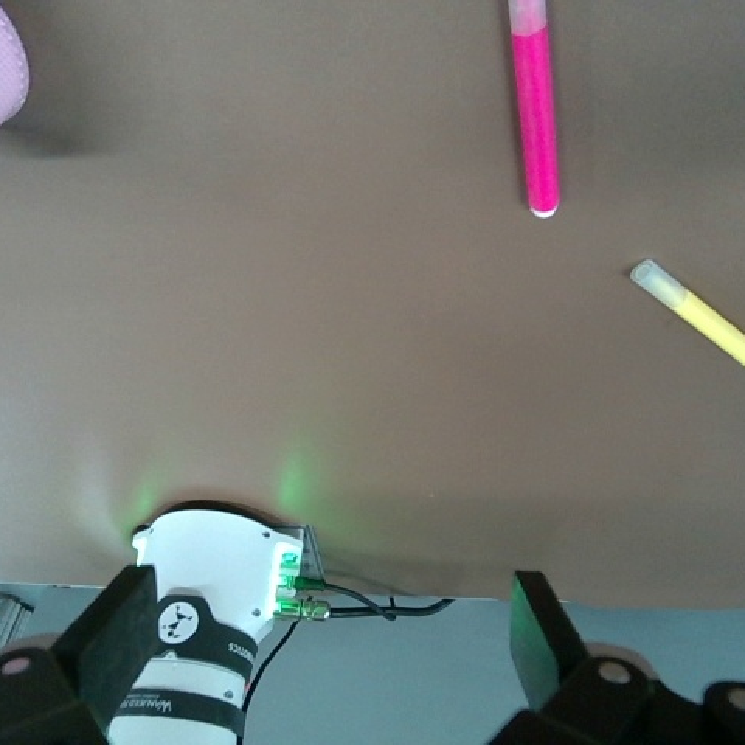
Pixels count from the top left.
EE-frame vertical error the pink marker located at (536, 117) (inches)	up by 6.9
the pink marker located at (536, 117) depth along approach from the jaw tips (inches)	5.5
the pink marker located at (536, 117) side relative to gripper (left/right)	right
